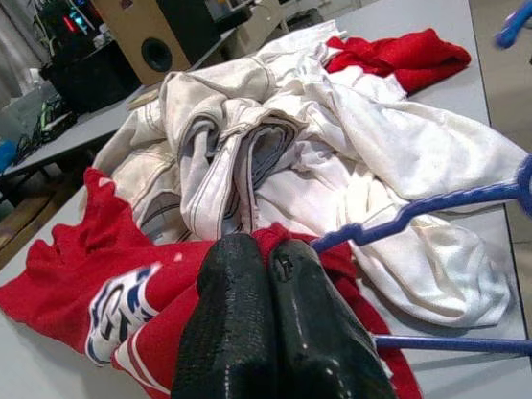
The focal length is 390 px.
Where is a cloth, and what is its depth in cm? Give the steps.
Position in the image: (420, 58)
Endpoints: (327, 69), (469, 57)
Size in pixels = sqrt((469 - 327)^2 + (69 - 57)^2) = 143 px
Actual size: about 17.1 cm
Distance = focal length * actual size / size in pixels = 390 * 17.1 / 143 = 46.6 cm
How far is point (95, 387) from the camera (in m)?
0.32
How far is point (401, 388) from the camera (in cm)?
19.6
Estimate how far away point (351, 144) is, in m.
0.35
